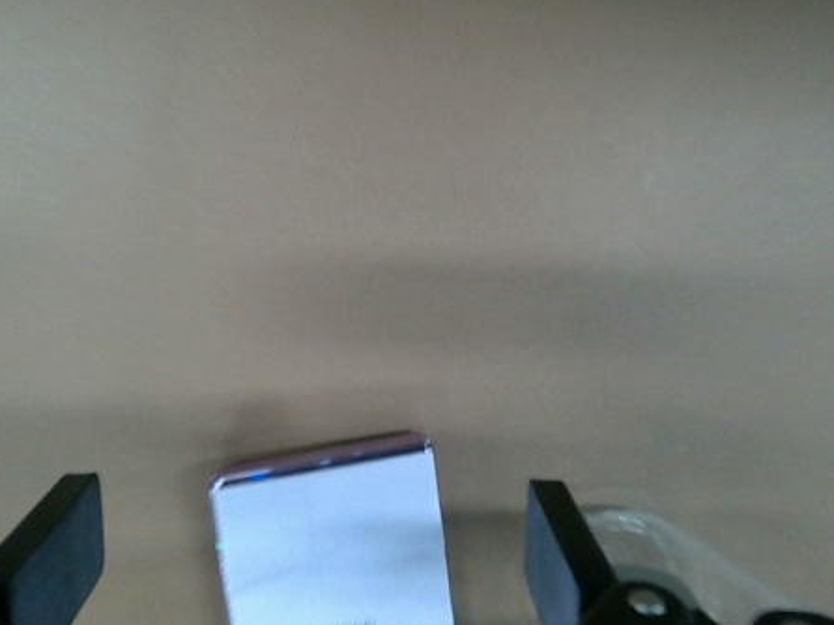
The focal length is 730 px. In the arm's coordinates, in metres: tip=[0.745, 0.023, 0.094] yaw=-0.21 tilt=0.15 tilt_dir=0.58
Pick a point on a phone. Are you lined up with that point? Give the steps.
Phone: pixel (333, 566)
Going straight down, the gripper lands at: (308, 399)
Error right in the image ≈ 0.007 m
Error up in the image ≈ -0.054 m
Image right, in the arm's axes = (cos(yaw), sin(yaw)) = (cos(-0.21), sin(-0.21)) = (0.978, -0.208)
Image up, in the arm's axes = (-sin(yaw), cos(yaw)) = (0.208, 0.978)
Move = error right · image right + error up · image up = 0.007 · (0.978, -0.208) + (-0.054) · (0.208, 0.978) = (-0.004, -0.054) m
New position = tip + move = (0.745, 0.023) + (-0.004, -0.054) = (0.741, -0.031) m
Length of the move = √((-0.004)² + (-0.054)²) = 0.054 m
Lined up (within 0.02 m)? 0.054 ≥ 0.02, so no
